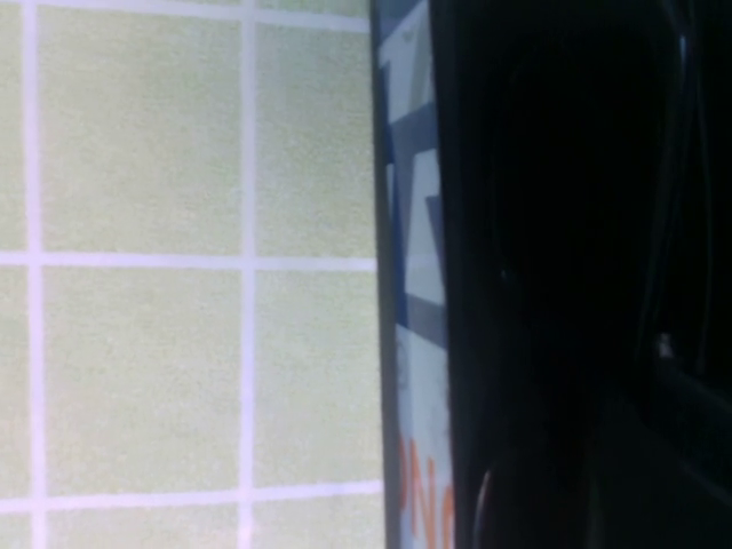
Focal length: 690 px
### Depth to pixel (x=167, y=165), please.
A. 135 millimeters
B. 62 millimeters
A

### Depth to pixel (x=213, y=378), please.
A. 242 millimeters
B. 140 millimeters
B

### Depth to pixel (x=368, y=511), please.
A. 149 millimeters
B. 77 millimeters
A

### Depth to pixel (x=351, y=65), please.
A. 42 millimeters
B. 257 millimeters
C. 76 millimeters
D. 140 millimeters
D

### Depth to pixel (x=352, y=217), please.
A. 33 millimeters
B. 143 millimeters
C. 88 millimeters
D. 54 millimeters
B

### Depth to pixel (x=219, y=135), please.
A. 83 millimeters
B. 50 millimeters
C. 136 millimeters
C

